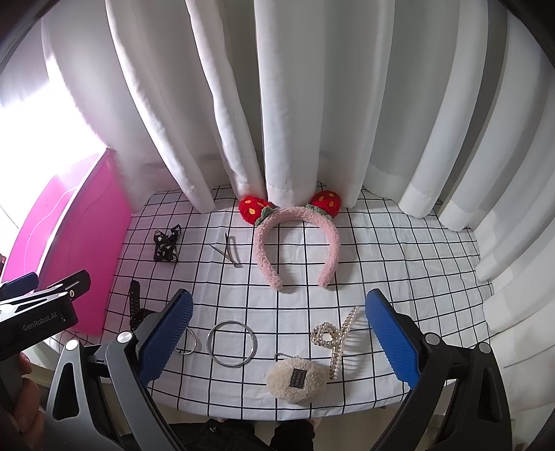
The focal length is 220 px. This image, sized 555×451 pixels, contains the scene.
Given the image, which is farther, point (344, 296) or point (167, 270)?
point (167, 270)

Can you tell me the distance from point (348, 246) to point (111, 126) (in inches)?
20.79

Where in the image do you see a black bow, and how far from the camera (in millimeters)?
(167, 246), 359 millimeters

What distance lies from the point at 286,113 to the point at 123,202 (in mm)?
398

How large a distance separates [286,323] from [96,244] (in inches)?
14.27

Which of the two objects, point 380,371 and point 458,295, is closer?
point 380,371

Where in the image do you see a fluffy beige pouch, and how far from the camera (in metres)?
(296, 380), 0.210 metres

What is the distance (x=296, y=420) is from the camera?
0.208 meters

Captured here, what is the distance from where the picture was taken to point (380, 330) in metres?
0.087

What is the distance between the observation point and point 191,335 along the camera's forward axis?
28.1 cm

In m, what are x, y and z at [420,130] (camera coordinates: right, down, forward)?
(0.252, -0.172, 0.297)

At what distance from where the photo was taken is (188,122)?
353 mm

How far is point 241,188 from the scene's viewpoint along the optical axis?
40.2 cm

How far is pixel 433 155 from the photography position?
0.303 meters

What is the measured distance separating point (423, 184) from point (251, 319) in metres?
0.396

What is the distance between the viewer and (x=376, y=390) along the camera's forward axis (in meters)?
0.217

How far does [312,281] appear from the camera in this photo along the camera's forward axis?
33.7cm

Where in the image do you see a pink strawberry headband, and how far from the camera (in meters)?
(296, 243), 0.384 meters

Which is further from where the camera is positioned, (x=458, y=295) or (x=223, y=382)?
(x=458, y=295)

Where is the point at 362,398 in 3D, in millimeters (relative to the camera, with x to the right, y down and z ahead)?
(119, 238, 213)
